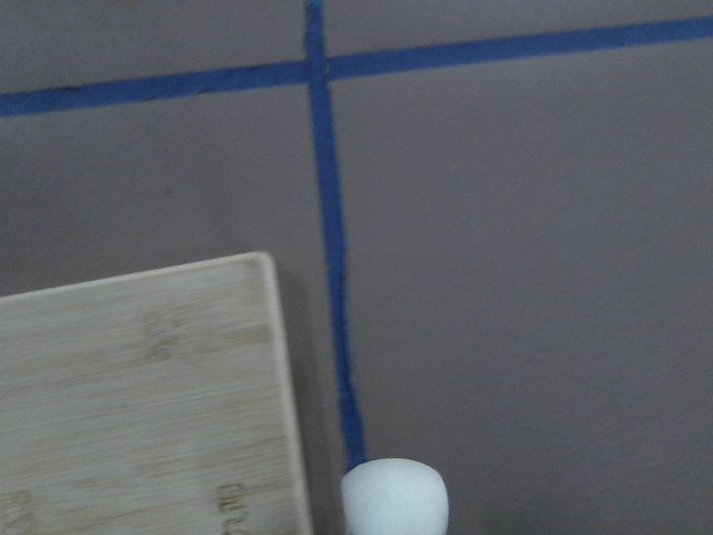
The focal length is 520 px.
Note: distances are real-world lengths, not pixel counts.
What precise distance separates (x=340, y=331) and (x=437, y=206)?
0.068 m

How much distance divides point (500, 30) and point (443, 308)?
12.6 cm

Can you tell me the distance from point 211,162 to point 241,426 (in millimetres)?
109

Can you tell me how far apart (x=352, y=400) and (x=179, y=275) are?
0.286ft

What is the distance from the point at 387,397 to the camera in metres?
0.220

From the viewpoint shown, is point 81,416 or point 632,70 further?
point 632,70

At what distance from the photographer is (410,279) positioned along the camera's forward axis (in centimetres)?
22.4

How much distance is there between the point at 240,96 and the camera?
0.727 feet

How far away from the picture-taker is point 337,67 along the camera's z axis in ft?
0.736

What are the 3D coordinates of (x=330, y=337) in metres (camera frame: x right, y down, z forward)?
(-0.011, 0.028, 0.219)

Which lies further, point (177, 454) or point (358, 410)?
point (358, 410)

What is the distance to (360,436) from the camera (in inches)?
8.60

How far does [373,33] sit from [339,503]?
0.201 meters

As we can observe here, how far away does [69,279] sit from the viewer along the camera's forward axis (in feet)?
0.699

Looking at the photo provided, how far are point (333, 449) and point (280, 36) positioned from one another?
178 mm

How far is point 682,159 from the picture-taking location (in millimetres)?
234

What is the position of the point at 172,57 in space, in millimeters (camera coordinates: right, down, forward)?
(-79, -91, 220)

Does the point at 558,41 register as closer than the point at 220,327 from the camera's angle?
No

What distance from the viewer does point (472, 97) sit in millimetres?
229

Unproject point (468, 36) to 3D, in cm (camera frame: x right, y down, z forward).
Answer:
(4.9, -10.4, 22.9)

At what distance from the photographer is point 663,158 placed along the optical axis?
233 mm
